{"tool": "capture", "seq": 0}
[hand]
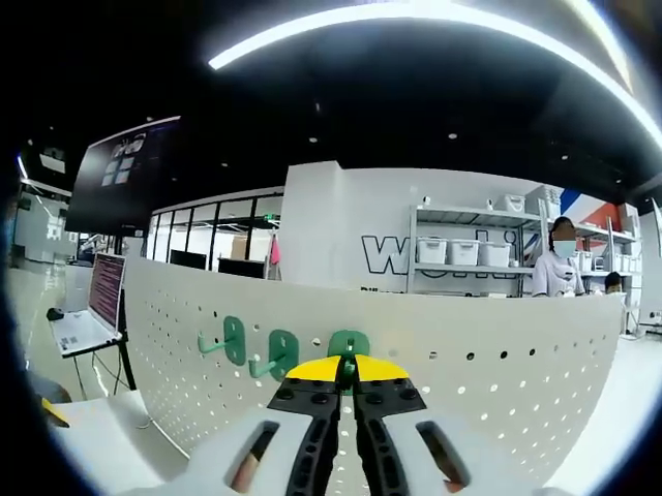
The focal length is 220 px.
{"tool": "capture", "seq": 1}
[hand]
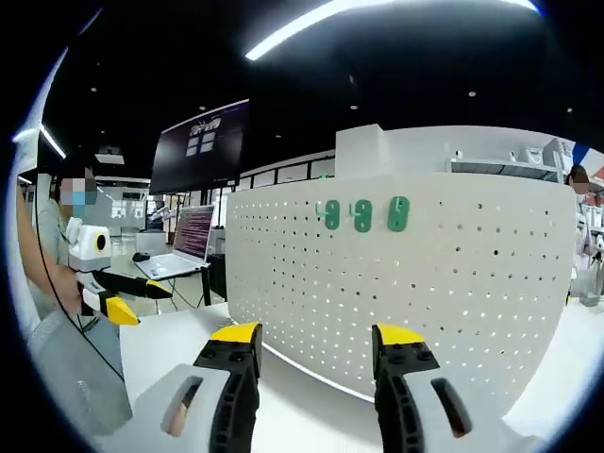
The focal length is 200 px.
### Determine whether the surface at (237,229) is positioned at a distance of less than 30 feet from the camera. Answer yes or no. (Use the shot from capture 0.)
yes

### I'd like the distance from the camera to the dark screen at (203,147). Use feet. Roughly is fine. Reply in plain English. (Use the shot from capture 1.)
I'd estimate 2 feet.

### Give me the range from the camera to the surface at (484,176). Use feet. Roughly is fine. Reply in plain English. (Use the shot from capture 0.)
Somewhere near 8 feet.

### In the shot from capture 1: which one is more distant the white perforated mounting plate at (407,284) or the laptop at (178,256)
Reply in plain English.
That would be the laptop.

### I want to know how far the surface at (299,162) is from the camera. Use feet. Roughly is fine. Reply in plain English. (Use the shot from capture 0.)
That's 10 feet.

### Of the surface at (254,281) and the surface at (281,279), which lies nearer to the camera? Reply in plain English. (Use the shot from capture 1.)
That would be the surface at (281,279).

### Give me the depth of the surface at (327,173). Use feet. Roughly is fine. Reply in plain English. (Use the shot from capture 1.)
It's 13 feet away.

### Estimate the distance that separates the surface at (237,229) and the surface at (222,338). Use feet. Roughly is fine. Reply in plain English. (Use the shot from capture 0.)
Roughly 14 feet in a straight line.

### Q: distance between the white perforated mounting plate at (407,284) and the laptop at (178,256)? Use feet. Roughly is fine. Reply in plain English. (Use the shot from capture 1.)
It comes to 3 feet.

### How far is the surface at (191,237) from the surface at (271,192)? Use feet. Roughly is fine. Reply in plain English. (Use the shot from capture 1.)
About 2 feet apart.

